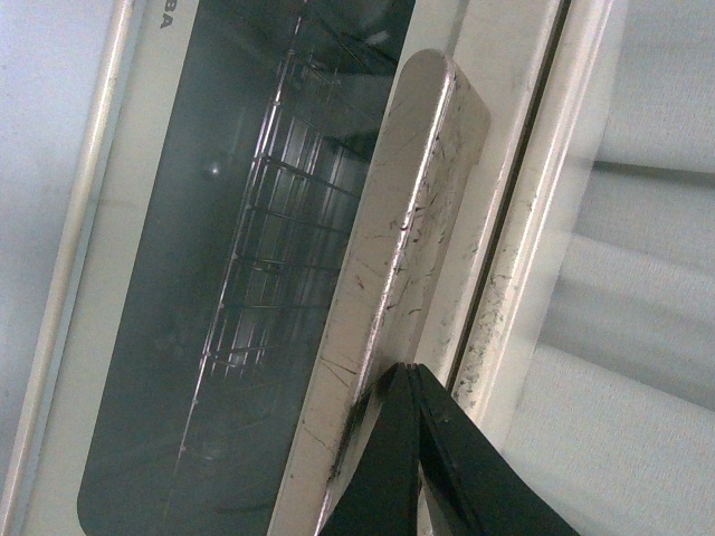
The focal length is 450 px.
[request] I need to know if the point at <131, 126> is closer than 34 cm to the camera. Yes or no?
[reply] yes
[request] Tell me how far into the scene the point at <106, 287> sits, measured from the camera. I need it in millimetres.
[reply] The point at <106, 287> sits about 177 mm away.
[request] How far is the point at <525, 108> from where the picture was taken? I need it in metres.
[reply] The point at <525, 108> sits about 0.093 m away.
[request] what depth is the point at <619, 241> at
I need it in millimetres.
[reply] Estimated at 267 mm.
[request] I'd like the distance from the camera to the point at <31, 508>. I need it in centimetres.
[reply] It's roughly 18.9 cm from the lens.
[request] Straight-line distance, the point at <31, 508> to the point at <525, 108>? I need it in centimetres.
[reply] Around 24.1 cm, point to point.
